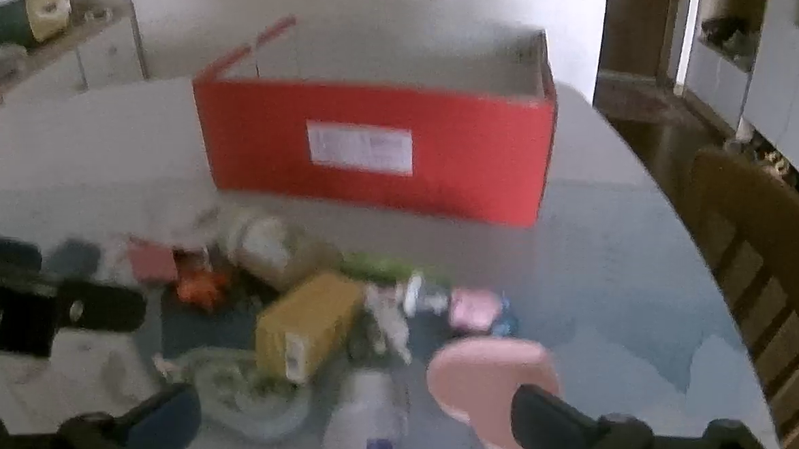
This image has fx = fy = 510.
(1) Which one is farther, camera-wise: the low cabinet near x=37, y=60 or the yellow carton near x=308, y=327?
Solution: The low cabinet is deeper.
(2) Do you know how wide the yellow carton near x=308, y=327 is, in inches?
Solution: Maybe 1.5 in.
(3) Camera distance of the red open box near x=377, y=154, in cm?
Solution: Roughly 35.7 cm from the viewpoint.
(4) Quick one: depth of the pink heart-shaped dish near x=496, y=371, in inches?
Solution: 9.8 in or so.
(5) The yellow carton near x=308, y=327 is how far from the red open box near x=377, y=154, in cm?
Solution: approx 16.6 cm
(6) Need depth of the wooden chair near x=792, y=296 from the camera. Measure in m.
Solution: I'd say 0.339 m.
